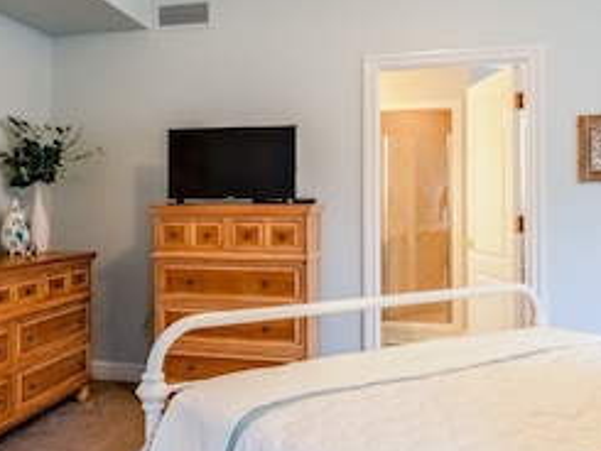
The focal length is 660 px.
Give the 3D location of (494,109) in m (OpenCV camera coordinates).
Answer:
(1.24, -0.77, 4.61)

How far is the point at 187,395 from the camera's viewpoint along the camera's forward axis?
59.3 inches

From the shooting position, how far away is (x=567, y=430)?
4.61 ft

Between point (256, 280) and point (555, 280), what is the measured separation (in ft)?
5.45

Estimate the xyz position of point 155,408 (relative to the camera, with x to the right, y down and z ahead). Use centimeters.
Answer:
(-37, 45, 160)

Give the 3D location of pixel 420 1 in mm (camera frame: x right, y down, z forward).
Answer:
(656, -1283, 3946)

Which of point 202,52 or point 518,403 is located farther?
point 202,52

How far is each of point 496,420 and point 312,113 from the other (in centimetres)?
288

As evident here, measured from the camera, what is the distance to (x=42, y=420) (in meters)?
3.43

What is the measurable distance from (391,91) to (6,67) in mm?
3546

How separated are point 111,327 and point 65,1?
2063mm

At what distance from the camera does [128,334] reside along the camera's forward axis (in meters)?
4.29

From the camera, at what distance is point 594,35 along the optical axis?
3.84 metres

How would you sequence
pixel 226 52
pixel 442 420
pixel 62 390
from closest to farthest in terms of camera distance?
pixel 442 420, pixel 62 390, pixel 226 52

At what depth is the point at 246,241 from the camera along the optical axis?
3.60m

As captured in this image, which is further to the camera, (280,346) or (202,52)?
(202,52)

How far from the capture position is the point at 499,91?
14.7 ft

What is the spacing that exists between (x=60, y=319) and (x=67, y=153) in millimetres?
1327

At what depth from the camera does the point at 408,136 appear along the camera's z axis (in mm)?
6435

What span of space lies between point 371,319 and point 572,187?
1.32 metres

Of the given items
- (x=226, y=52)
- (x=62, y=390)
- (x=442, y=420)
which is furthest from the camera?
(x=226, y=52)

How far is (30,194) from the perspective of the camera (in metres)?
4.12

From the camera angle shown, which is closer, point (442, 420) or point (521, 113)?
point (442, 420)
